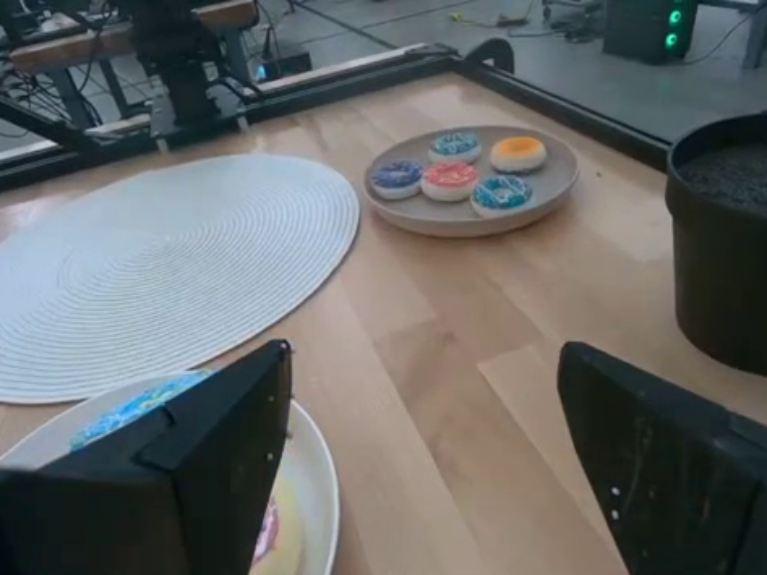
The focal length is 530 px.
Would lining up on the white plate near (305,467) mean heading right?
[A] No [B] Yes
[A]
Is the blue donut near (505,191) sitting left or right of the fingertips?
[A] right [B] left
[A]
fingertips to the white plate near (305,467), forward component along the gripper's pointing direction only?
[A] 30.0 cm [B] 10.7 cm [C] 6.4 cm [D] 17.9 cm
[B]
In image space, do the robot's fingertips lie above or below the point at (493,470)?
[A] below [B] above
[B]
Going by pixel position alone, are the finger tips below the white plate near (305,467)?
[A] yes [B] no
[B]
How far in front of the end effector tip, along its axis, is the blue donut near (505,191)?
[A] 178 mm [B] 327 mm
[B]
